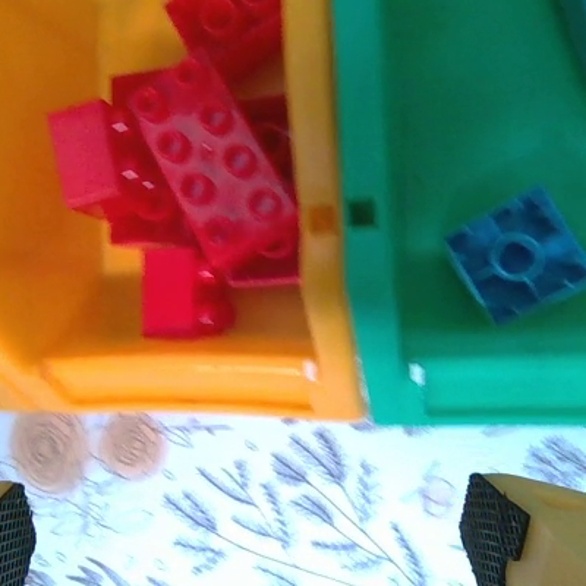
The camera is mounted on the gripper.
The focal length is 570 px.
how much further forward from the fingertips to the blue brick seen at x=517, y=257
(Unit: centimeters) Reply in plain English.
Around 8.6 cm to go.
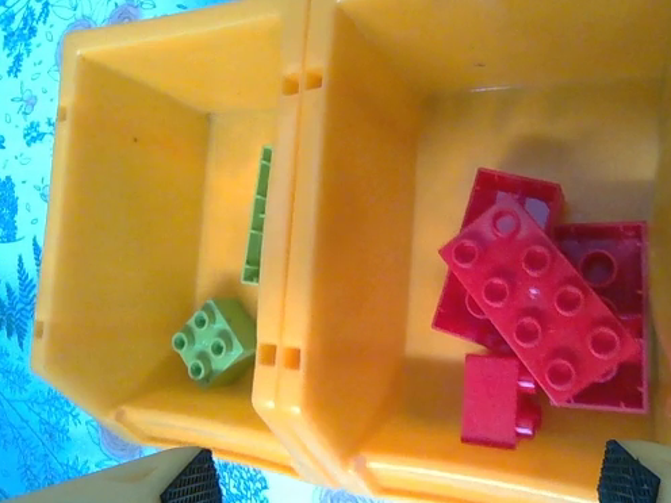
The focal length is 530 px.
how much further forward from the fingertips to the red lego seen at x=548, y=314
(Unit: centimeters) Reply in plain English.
Around 7.3 cm to go.
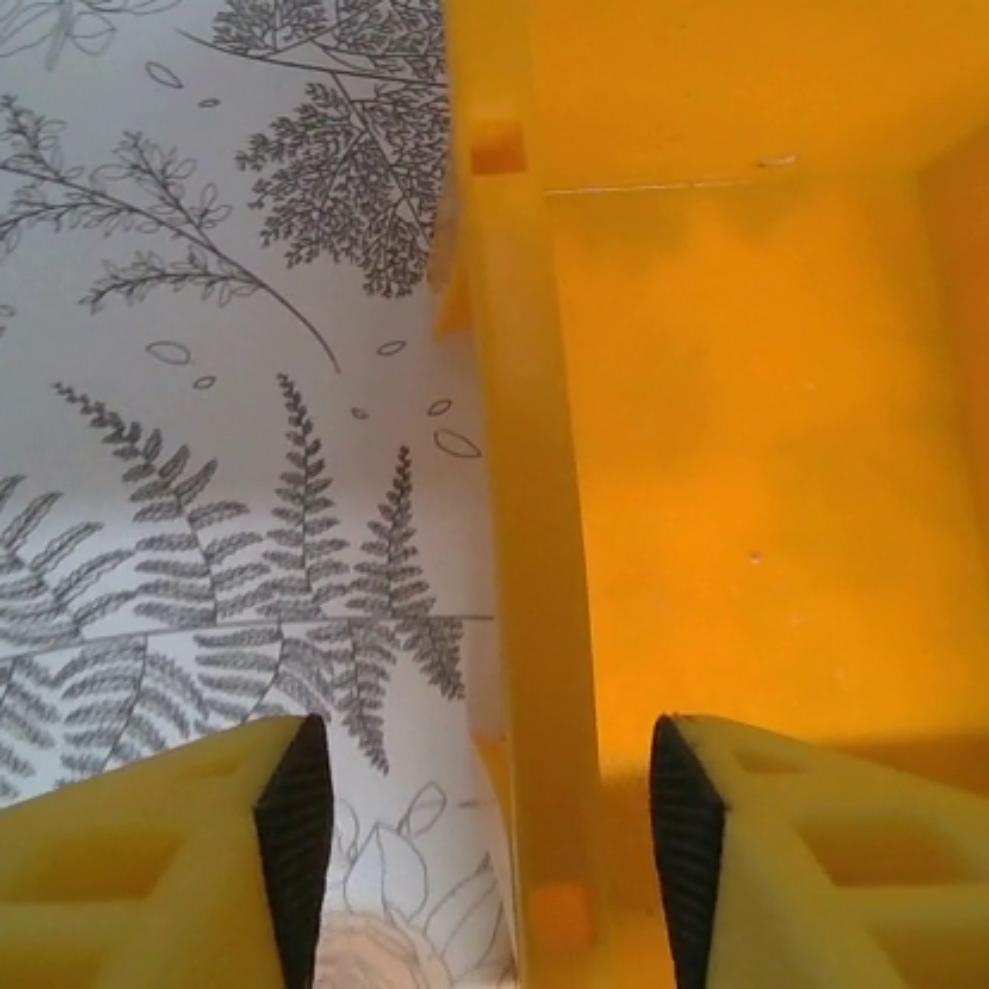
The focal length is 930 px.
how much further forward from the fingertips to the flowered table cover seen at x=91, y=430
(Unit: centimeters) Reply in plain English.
Around 9.2 cm to go.
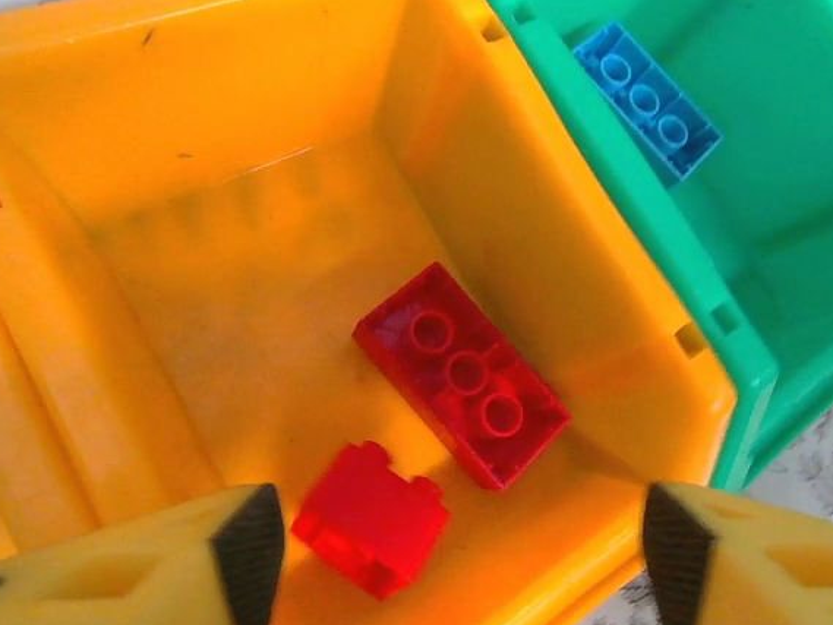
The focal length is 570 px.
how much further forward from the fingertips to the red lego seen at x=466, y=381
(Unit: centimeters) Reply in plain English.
Around 7.3 cm to go.
